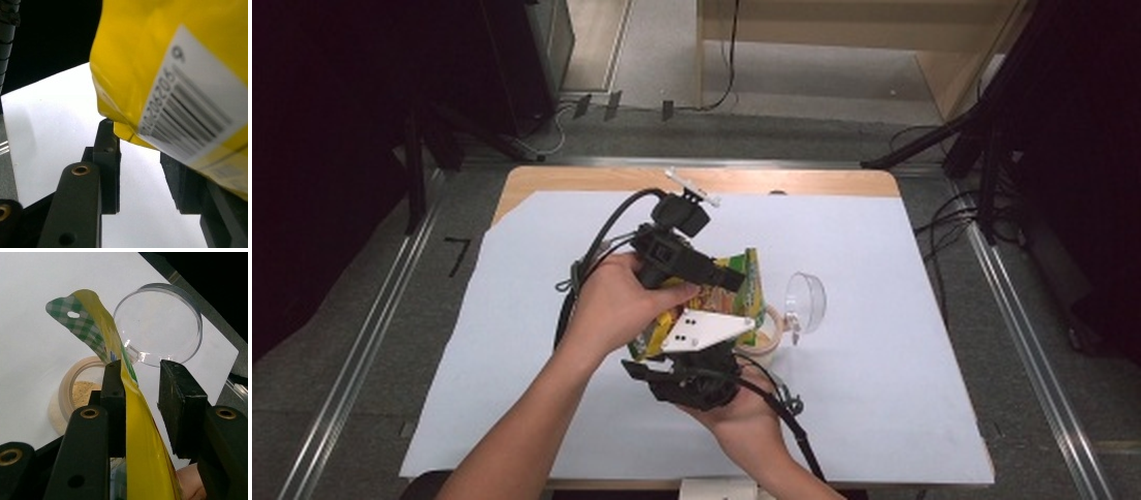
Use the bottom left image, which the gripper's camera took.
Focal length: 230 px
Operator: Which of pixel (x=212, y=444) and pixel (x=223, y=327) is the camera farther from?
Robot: Pixel (x=223, y=327)
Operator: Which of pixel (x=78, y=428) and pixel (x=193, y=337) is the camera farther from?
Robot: Pixel (x=193, y=337)
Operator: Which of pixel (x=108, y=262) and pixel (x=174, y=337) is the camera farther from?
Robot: Pixel (x=108, y=262)
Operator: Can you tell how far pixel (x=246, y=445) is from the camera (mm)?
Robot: 61 mm
